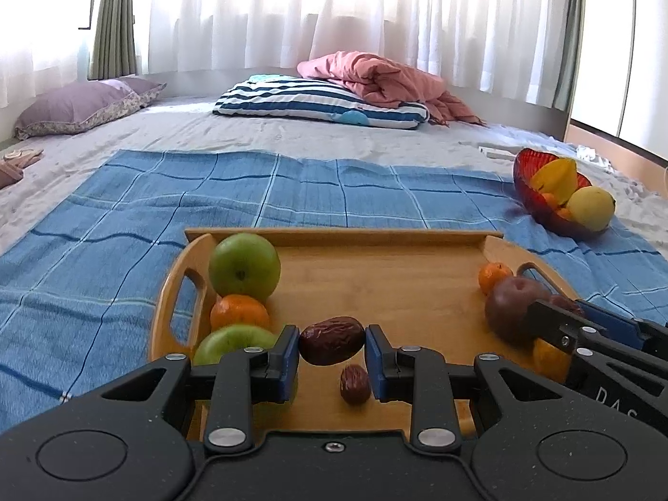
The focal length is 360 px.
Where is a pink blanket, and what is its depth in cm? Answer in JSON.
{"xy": [384, 82], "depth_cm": 106.4}
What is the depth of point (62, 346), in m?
0.220
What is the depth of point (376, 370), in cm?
10.5
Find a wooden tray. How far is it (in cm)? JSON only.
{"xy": [411, 283], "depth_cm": 33.8}
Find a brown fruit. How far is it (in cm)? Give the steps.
Location: (329, 342)
Edge pixels: (324, 320), (338, 362)
Size in the image = √((338 − 324)² + (362 − 320)²) = 44 px
Real size ≈ 1.9 cm
Distance from the camera = focal length × real size / size in the image = 360 × 1.9 / 44 = 15.5 cm
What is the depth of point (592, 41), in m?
1.160
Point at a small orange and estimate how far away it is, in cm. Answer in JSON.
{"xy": [230, 309], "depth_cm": 23.2}
